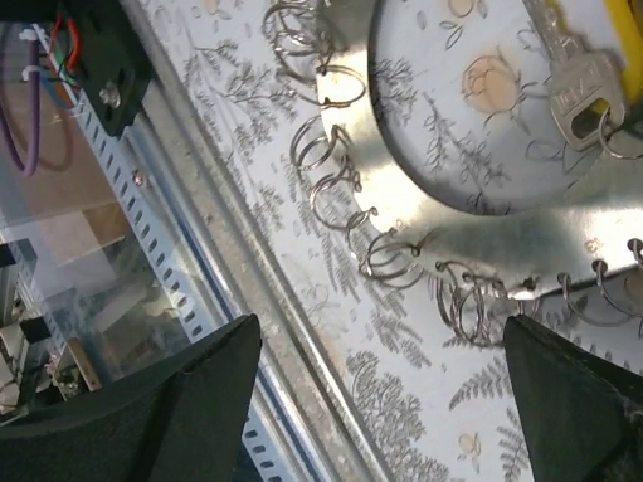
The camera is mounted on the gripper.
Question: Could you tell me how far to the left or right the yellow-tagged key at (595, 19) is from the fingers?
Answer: right 52 millimeters

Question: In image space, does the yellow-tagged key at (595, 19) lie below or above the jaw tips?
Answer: above

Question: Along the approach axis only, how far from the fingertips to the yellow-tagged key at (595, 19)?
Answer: around 41 millimeters

